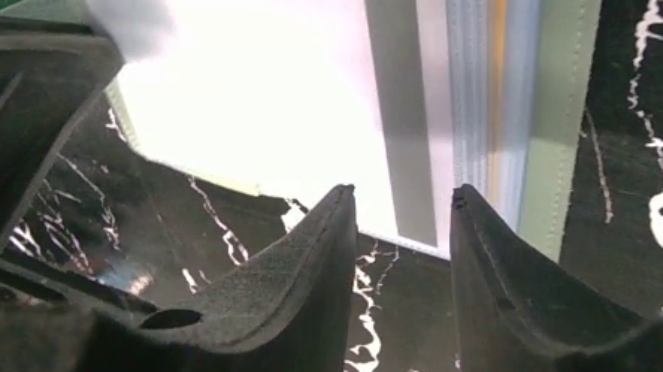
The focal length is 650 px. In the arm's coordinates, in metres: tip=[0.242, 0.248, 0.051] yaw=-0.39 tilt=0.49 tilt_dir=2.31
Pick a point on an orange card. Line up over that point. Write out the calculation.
Orange card: at (496, 85)
Where the gripper would land: (422, 123)
Gap right in the image ≈ 0.018 m
Gap up in the image ≈ 0.018 m
Image right, in the arm's axes = (cos(yaw), sin(yaw)) = (cos(-0.39), sin(-0.39)) = (0.925, -0.380)
Image up, in the arm's axes = (-sin(yaw), cos(yaw)) = (0.380, 0.925)
Move = gap right × image right + gap up × image up = 0.018 × (0.925, -0.380) + 0.018 × (0.380, 0.925) = (0.023, 0.010) m
New position = tip + move = (0.242, 0.248) + (0.023, 0.010) = (0.265, 0.258) m
Length of the move = √(0.023² + 0.010²) = 0.025 m
Already lined up (within 0.02 m)? 0.025 ≥ 0.02, so no
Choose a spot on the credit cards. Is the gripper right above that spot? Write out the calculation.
Credit cards: at (402, 93)
Where the gripper would land: (422, 123)
Gap right in the image ≈ -0.006 m
Gap up in the image ≈ 0.008 m
Image right, in the arm's axes = (cos(yaw), sin(yaw)) = (cos(-0.39), sin(-0.39)) = (0.925, -0.380)
Image up, in the arm's axes = (-sin(yaw), cos(yaw)) = (0.380, 0.925)
Move = gap right × image right + gap up × image up = -0.006 × (0.925, -0.380) + 0.008 × (0.380, 0.925) = (-0.003, 0.010) m
New position = tip + move = (0.242, 0.248) + (-0.003, 0.010) = (0.239, 0.258) m
Length of the move = √((-0.003)² + 0.010²) = 0.010 m
Lined up (within 0.02 m)? 0.010 < 0.02, so yes
